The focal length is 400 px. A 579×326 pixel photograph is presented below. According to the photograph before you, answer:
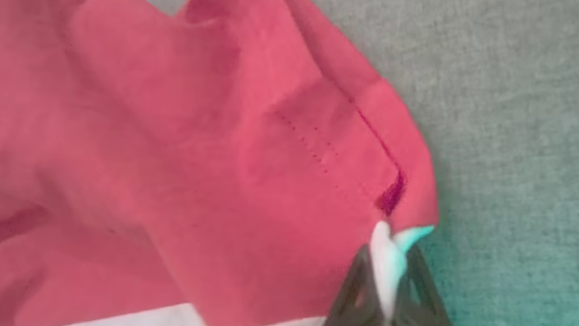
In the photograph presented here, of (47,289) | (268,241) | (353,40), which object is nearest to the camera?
(268,241)

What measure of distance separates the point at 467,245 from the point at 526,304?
21mm

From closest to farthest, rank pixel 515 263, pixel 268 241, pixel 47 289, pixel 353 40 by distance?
pixel 515 263, pixel 268 241, pixel 353 40, pixel 47 289

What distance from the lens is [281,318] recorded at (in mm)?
104

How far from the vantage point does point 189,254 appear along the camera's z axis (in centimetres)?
11.7

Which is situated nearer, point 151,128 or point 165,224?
point 165,224

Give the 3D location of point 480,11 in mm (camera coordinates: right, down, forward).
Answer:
(56, -46, 118)

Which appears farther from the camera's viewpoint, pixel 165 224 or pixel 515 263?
pixel 165 224

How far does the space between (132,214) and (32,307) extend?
8.1 centimetres

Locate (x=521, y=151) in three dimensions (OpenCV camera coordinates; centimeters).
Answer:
(6.0, -0.4, 9.7)

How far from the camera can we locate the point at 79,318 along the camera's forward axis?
0.517 feet

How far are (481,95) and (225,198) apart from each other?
0.264 ft

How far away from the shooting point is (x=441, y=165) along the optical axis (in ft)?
0.35

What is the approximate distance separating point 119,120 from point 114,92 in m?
0.01

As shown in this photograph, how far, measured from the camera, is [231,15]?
155 mm

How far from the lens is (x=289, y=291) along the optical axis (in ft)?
0.35

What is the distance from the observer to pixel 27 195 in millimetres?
157

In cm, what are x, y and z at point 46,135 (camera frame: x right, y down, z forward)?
(-7.3, -0.7, 14.3)

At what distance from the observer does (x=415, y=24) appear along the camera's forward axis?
0.421 ft

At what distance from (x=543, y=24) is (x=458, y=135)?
39 millimetres

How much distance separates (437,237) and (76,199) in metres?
0.12

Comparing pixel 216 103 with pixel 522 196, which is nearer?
pixel 522 196

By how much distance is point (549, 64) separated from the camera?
0.332ft
